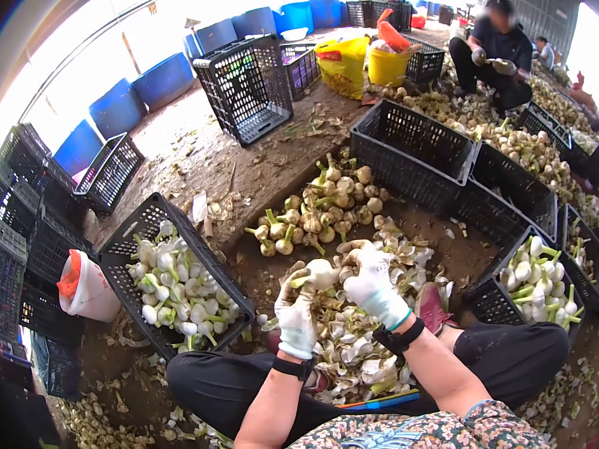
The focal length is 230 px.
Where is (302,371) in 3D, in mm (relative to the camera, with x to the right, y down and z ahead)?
(0, 239, 322)

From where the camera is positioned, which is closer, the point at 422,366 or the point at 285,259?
the point at 422,366

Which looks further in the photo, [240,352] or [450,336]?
[240,352]

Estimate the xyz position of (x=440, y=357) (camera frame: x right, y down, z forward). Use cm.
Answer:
(21.3, 20.6, 26.1)

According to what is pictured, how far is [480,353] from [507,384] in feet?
0.357

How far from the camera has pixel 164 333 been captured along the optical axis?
1.807 feet

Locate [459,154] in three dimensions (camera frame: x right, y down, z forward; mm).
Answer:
(669, -309, 774)

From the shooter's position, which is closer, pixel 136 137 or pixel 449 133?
pixel 449 133

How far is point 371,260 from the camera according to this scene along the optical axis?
353 mm

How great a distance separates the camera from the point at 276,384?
0.986 feet

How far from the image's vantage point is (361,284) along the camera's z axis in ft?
1.134

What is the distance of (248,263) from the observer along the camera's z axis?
0.823 metres

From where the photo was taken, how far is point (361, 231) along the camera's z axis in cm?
82.0

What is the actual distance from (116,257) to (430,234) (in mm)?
1122

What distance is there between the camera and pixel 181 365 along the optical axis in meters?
0.304

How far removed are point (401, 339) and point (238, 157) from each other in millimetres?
900

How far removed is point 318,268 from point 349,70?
1043 mm

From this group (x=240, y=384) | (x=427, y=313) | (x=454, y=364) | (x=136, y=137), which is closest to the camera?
(x=454, y=364)

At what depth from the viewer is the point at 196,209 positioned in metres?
0.842

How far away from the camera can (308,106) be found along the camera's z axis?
1.073m

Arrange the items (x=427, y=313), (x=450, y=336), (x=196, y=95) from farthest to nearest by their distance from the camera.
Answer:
(x=196, y=95) → (x=427, y=313) → (x=450, y=336)

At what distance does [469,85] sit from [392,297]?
1.867 meters

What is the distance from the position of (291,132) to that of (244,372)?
36.45 inches
